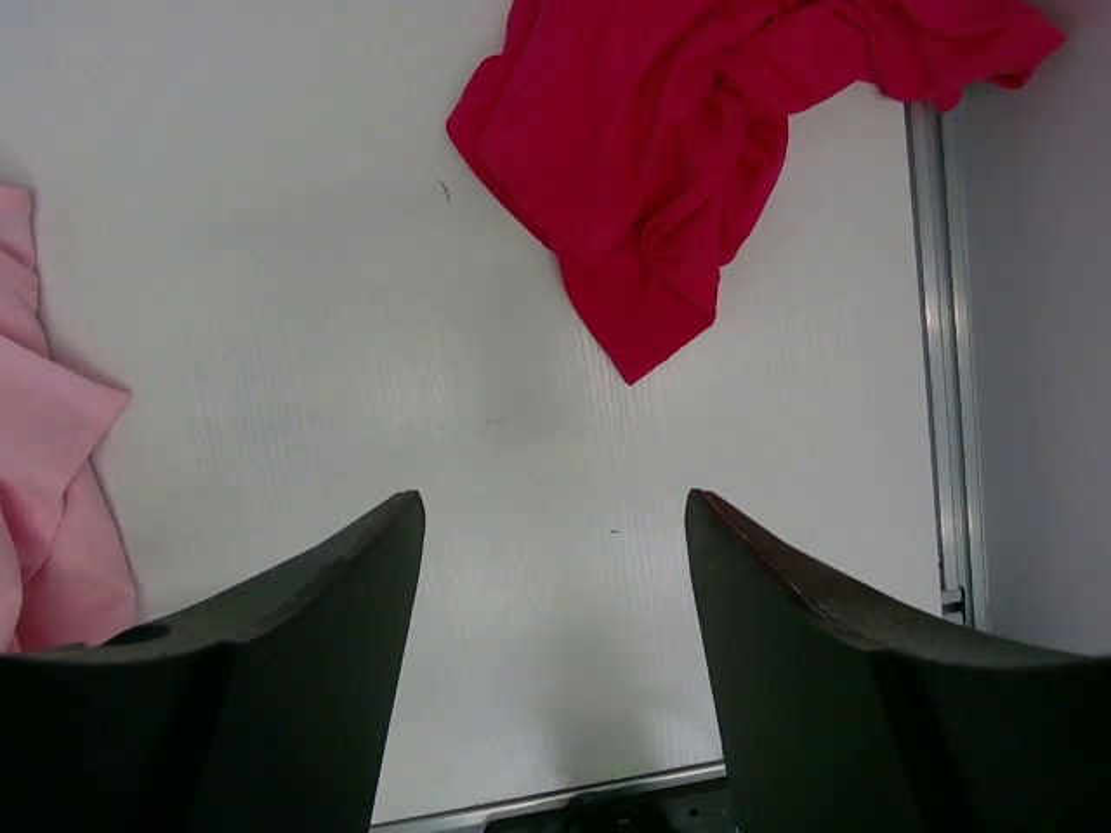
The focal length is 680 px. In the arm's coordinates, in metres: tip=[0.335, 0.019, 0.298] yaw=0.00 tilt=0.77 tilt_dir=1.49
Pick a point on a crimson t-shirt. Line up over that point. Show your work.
Crimson t-shirt: at (695, 141)
Going straight down, the gripper lands at: (526, 401)
Error right in the image ≈ 0.094 m
Error up in the image ≈ 0.148 m
Image right, in the arm's axes = (cos(yaw), sin(yaw)) = (cos(0.00), sin(0.00)) = (1.000, 0.000)
Image up, in the arm's axes = (-sin(yaw), cos(yaw)) = (0.000, 1.000)
Move = error right × image right + error up × image up = 0.094 × (1.000, 0.000) + 0.148 × (0.000, 1.000) = (0.094, 0.148) m
Goal = tip + move = (0.335, 0.019) + (0.094, 0.148) = (0.429, 0.167) m
Length of the move = √(0.094² + 0.148²) = 0.175 m
Lined up before moving (within 0.02 m)? 0.175 ≥ 0.02, so no
